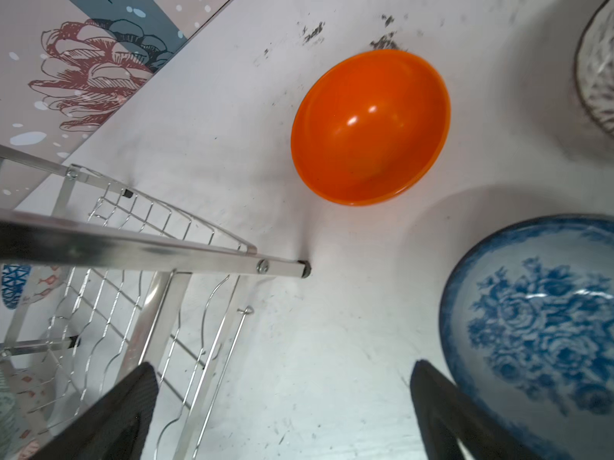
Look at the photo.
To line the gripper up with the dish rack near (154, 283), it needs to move 5.9 cm to the left.
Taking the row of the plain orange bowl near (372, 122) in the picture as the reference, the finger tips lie below it.
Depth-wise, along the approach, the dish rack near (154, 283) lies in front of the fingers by 3.4 cm.
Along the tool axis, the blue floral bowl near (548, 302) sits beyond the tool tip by 6.3 cm.
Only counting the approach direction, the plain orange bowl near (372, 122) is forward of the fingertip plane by 17.3 cm.
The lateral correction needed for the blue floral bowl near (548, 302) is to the right.
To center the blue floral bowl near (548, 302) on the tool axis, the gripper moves 17.0 cm to the right and 2.7 cm down.
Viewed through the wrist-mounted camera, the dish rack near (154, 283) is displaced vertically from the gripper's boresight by 1.2 cm up.
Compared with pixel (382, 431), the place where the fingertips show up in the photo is higher.
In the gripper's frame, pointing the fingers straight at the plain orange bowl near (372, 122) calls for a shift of 7.7 cm to the right and 6.3 cm up.
